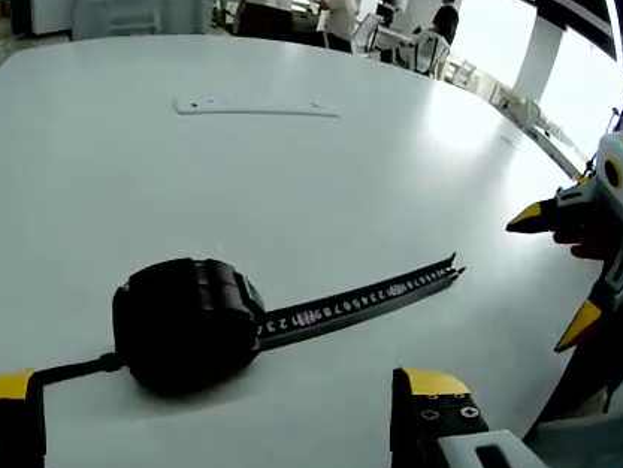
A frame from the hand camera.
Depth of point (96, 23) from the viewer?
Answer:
approximately 67.5 cm
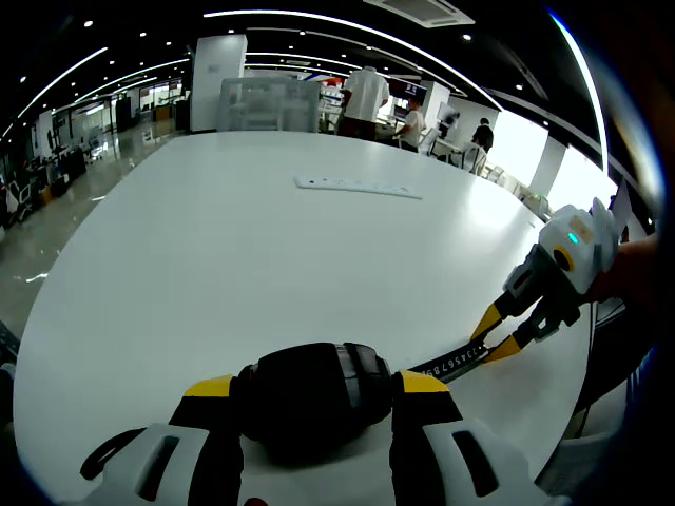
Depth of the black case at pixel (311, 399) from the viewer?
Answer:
approximately 7.5 cm
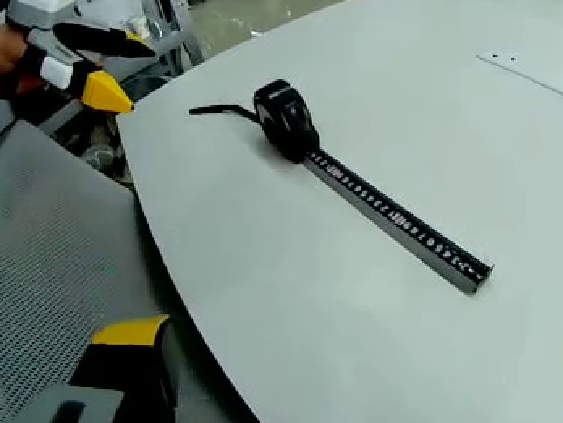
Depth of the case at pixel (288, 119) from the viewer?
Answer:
approximately 38.1 cm
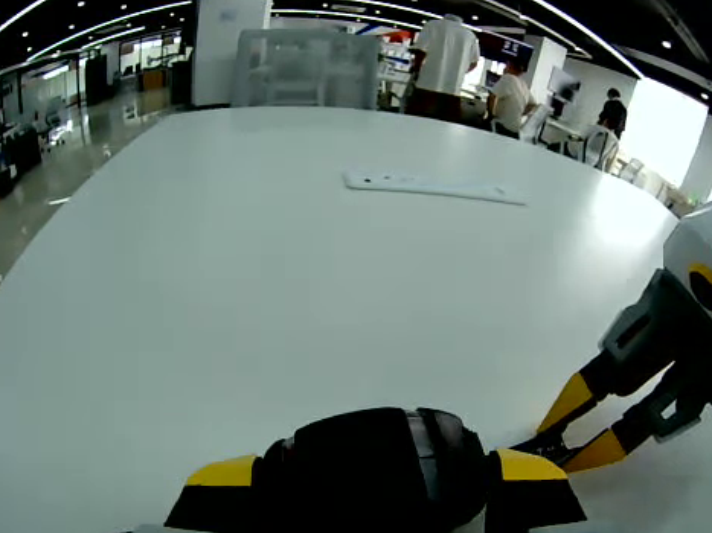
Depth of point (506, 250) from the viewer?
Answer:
approximately 34.3 cm
